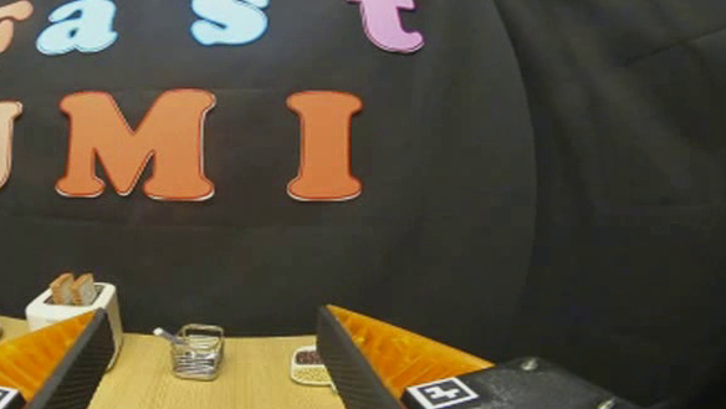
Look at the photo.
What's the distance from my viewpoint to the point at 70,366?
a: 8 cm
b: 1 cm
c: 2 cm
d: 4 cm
a
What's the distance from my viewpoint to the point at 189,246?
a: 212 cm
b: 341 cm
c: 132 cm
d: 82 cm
d
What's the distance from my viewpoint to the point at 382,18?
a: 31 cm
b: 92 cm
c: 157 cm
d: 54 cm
b
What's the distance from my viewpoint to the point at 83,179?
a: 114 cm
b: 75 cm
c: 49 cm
b
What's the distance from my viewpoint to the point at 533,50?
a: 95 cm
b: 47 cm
a
